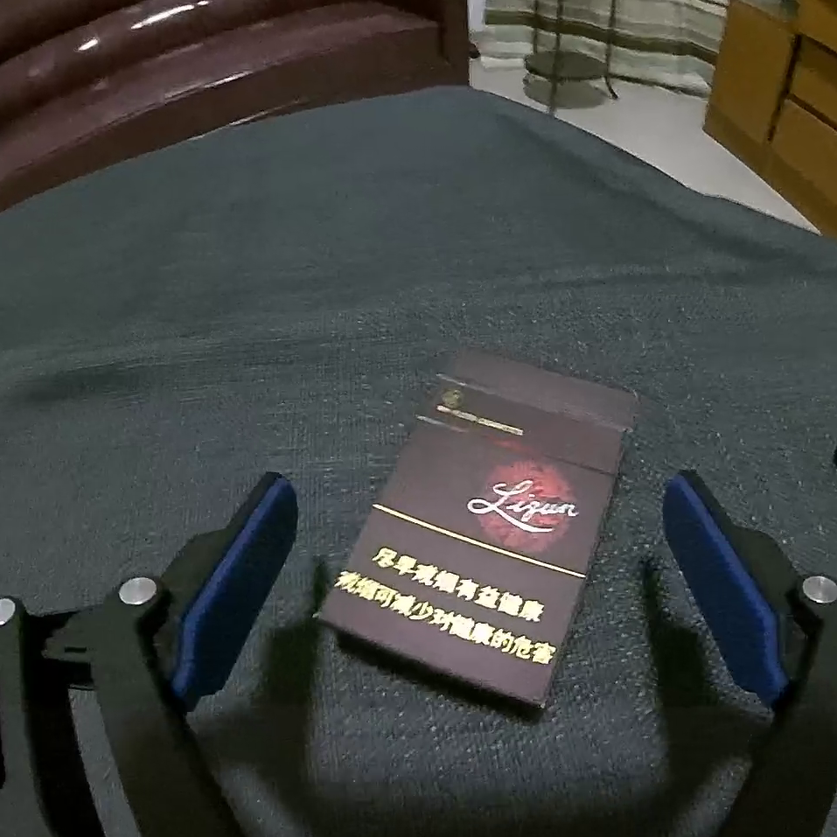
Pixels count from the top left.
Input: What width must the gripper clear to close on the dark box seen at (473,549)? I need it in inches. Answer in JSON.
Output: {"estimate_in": 2.1}
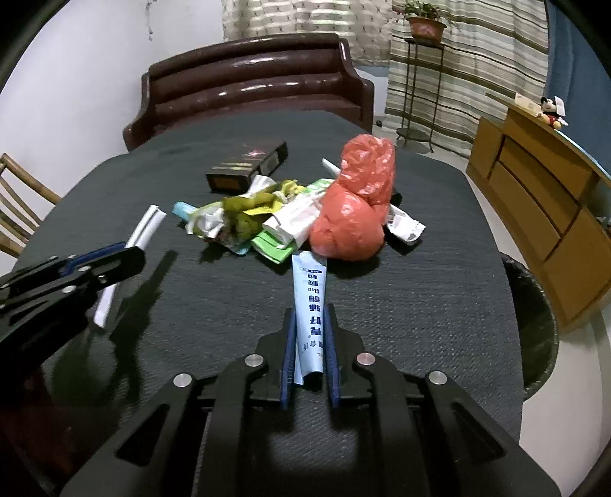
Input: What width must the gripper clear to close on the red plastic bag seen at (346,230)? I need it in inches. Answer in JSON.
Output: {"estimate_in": 1.7}
